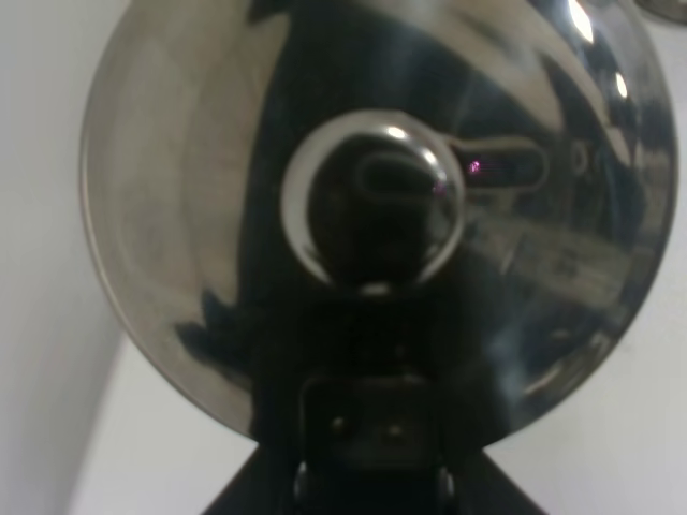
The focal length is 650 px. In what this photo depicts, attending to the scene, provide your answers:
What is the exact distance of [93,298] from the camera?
34.7 cm

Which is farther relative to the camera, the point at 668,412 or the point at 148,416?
the point at 148,416

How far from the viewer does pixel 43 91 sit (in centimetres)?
29.1

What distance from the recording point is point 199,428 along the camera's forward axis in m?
0.325

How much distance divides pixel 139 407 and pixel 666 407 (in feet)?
0.821

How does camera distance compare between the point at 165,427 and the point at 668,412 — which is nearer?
the point at 668,412

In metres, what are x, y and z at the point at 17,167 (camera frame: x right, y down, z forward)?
(-0.141, -0.040, 0.279)

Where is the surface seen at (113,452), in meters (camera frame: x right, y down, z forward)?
(-0.127, 0.102, 0.353)

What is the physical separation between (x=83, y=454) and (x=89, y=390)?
0.037m

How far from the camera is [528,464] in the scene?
25.4 cm

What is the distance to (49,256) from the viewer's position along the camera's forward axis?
0.310m

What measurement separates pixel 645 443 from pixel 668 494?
0.019 metres

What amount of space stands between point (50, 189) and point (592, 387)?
0.245 metres

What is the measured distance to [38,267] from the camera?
1.003 ft

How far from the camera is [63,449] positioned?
36.6 centimetres

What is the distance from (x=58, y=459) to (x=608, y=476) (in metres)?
0.286

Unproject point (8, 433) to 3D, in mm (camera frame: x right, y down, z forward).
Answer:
(-168, 85, 323)

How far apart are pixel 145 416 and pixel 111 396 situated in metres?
0.027

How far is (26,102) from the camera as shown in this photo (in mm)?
293

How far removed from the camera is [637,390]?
23.7 cm
